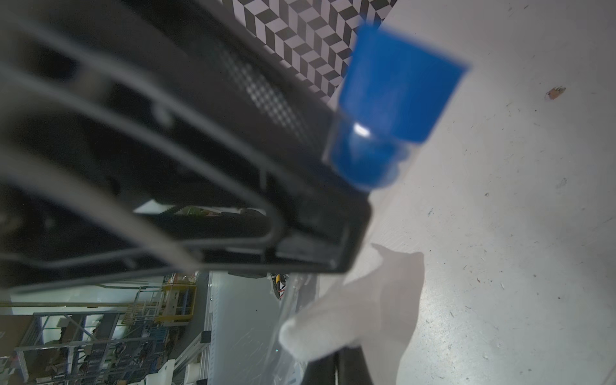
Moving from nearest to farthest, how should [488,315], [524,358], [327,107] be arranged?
1. [327,107]
2. [524,358]
3. [488,315]

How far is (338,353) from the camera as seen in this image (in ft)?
0.22

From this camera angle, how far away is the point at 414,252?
225 mm

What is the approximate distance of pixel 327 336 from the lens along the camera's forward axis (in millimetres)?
69

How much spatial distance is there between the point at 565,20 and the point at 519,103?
7.5 centimetres

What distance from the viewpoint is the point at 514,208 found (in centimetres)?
17.1

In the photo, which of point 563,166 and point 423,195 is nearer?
point 563,166

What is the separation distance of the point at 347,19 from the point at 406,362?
1.668 ft

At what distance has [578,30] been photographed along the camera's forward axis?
175mm

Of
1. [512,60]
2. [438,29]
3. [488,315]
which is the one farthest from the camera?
[438,29]

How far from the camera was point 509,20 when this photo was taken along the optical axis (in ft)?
0.73

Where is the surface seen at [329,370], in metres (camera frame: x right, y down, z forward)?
(0.007, 0.050, 0.062)

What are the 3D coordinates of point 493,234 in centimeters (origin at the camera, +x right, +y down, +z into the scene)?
(16.1, 3.4, 17.6)

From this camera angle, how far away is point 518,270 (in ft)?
0.52

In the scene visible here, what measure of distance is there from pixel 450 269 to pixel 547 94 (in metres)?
0.17

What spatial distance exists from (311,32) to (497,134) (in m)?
0.37

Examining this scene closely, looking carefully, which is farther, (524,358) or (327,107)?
(524,358)

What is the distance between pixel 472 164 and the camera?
8.15 inches

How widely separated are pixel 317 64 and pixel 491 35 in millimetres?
304

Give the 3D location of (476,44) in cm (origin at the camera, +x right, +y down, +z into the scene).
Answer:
(19.6, -16.1, 24.5)

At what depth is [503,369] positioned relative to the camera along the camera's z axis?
147 millimetres

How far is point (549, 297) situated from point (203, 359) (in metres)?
0.72

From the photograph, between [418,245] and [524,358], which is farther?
[418,245]
